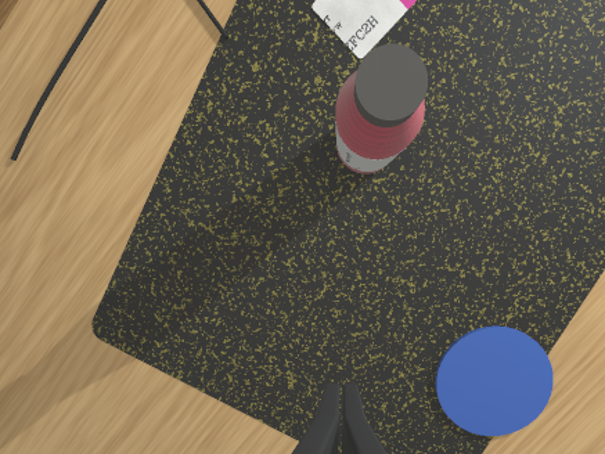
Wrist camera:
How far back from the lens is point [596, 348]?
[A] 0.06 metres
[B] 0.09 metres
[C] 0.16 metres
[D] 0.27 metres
D
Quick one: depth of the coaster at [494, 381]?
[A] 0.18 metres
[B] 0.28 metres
B
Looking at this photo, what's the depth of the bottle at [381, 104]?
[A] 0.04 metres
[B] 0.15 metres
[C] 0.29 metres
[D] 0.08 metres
B
